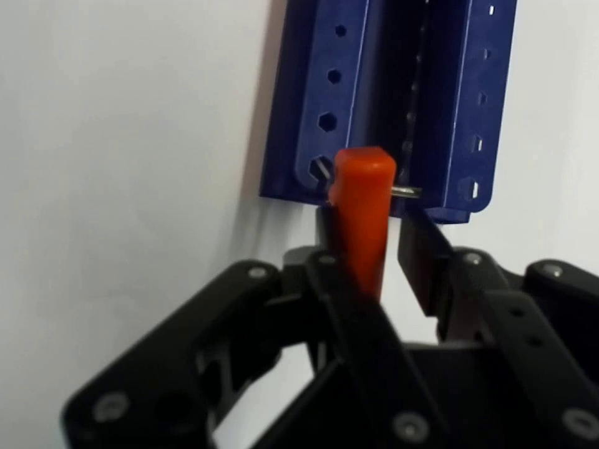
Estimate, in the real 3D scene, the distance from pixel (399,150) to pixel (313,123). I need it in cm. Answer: about 6.7 cm
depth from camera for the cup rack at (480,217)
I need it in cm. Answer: cup rack not found
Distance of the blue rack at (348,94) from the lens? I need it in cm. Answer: about 22.3 cm
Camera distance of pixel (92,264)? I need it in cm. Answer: about 24.3 cm
